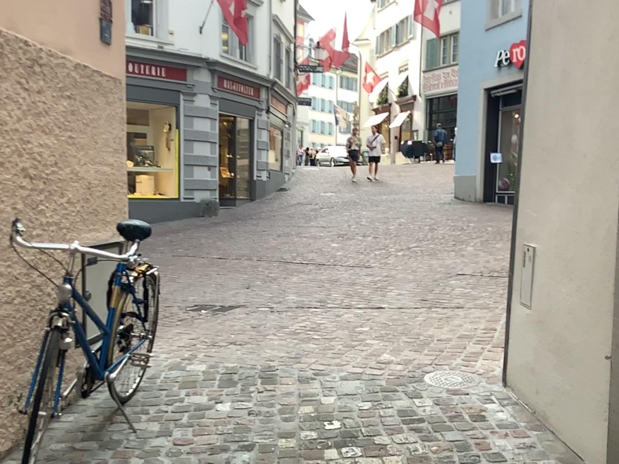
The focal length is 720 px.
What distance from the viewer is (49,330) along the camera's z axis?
8.71 ft

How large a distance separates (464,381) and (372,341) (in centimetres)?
90

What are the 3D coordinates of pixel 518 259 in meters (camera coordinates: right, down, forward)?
(1.03, 0.14, 3.53)

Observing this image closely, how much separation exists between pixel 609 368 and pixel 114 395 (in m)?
2.21

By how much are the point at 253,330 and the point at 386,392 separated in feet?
4.57

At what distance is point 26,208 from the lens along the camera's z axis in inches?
127

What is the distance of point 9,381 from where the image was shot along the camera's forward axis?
3081 mm

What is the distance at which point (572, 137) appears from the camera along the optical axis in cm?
297

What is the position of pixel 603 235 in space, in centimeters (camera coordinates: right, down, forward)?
(110, 2, 269)

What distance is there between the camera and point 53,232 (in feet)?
11.4

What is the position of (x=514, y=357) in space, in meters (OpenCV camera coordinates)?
(1.02, 0.62, 3.53)

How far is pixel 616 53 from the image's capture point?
8.60 ft

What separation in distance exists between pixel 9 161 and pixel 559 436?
103 inches

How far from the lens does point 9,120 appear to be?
121 inches

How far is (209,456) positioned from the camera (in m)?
2.97

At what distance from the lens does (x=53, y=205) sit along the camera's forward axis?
3.49 meters

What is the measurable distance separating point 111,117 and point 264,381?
5.88 feet
